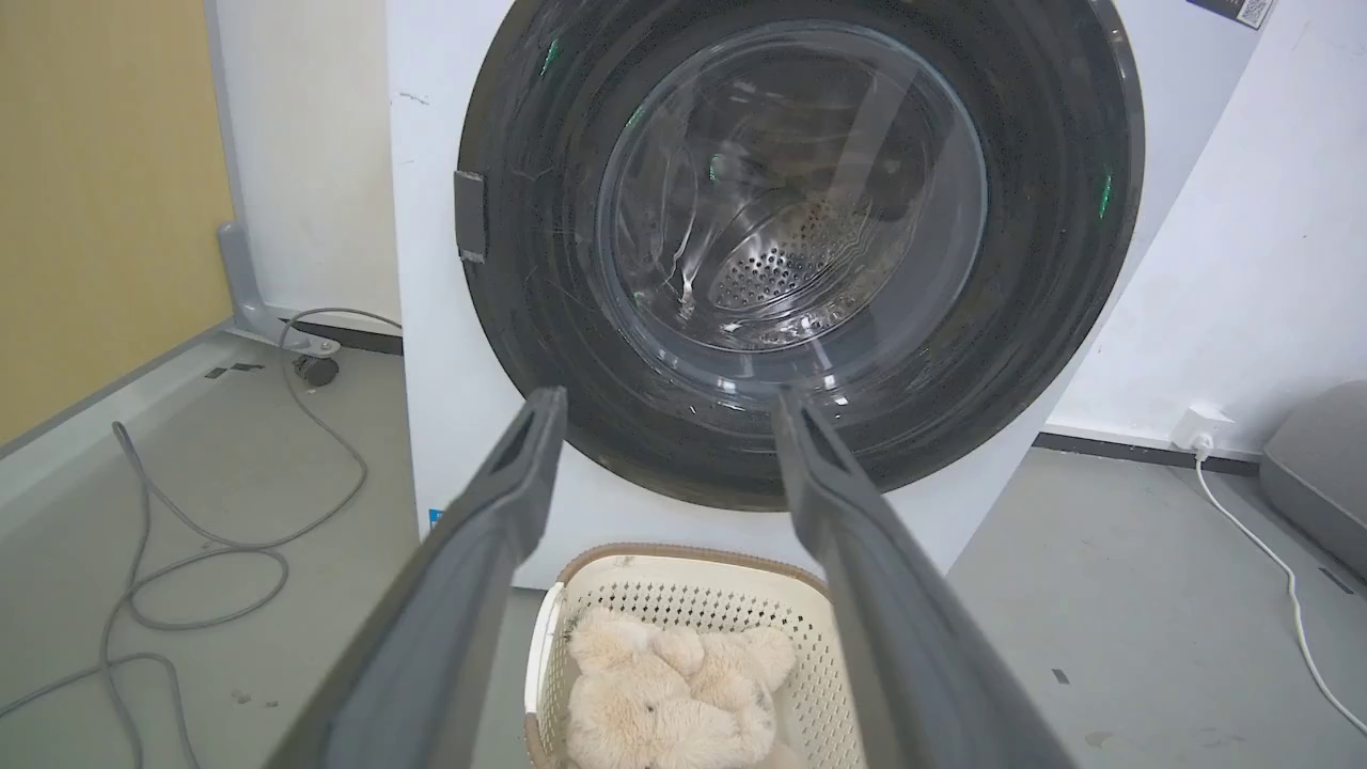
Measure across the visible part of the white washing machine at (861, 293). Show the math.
True size ~ 57.4 cm
Edge pixels: (402, 293), (1118, 293)
Size in the image = 1118 - 402 = 716 px
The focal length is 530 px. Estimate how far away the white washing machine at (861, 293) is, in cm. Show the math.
Distance = focal length * true size / size in the image = 530 * 57.4 / 716 = 42.5 cm
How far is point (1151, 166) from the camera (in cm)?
39.4
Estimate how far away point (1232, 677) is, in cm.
71.9
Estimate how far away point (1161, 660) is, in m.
0.733
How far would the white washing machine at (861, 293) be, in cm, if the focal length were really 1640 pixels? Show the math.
Distance = focal length * true size / size in the image = 1640 * 57.4 / 716 = 131.5 cm
